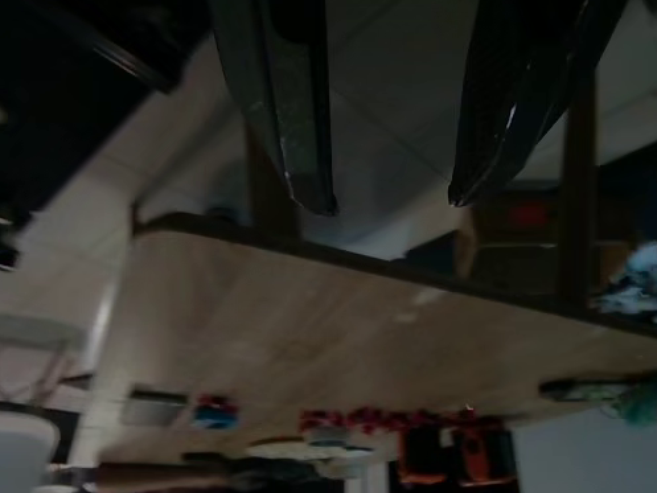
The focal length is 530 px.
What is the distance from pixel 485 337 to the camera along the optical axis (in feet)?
1.62

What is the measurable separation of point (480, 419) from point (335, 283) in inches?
21.25

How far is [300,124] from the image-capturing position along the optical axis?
3.13 inches

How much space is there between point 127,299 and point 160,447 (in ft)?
2.34

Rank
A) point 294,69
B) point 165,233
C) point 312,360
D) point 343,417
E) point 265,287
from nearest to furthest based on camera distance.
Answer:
point 294,69
point 165,233
point 265,287
point 312,360
point 343,417

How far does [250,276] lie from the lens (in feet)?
1.25

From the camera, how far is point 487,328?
47.1 cm

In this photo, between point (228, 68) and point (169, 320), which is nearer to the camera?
point (228, 68)

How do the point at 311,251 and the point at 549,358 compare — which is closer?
the point at 311,251

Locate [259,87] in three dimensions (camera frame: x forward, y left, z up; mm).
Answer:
(73, 9, 21)

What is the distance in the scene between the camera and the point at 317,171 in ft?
0.29

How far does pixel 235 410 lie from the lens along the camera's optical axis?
734 millimetres

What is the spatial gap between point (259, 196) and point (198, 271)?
15.3 cm

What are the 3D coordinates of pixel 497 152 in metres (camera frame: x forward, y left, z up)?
(0.085, -0.027, 0.015)

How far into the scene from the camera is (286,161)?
86 millimetres

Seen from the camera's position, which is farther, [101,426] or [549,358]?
[101,426]

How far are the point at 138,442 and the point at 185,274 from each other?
2.312 feet

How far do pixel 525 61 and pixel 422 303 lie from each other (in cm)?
36.2

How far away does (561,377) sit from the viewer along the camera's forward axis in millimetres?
618

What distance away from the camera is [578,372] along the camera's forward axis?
1.969 feet

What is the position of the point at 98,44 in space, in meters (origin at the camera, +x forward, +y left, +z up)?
(1.023, 0.420, 0.371)

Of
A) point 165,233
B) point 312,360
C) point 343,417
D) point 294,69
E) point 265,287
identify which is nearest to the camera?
point 294,69

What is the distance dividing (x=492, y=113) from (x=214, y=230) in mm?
270
